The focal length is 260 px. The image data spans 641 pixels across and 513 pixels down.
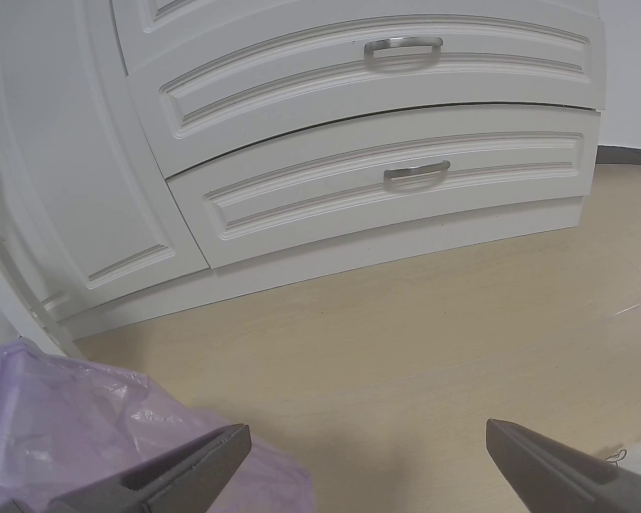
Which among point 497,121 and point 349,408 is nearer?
point 349,408

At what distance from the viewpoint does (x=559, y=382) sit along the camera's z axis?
0.186 metres

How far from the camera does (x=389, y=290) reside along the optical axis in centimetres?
41.6

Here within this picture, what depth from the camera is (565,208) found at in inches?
15.63

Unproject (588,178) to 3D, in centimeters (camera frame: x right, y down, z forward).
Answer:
(53.1, -18.9, 35.0)

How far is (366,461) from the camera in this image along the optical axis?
0.199m

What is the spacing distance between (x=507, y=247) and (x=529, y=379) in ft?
0.975

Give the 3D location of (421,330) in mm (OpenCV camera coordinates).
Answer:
(137, 99, 322)

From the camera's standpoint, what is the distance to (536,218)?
0.416m

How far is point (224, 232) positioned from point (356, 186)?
0.796ft

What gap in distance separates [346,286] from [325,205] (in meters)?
0.146

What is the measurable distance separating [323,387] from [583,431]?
30.1cm

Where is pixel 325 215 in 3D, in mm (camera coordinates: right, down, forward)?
(7, -68, 433)

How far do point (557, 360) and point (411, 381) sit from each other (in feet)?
0.613

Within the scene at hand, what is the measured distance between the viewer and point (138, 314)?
569 millimetres

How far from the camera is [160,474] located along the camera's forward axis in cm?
4.5

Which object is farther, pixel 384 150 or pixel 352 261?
pixel 352 261

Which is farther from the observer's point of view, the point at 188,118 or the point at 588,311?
the point at 188,118

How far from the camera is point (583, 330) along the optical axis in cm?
22.2

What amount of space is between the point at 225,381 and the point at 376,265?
1.090ft

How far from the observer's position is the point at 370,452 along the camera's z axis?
0.676 feet
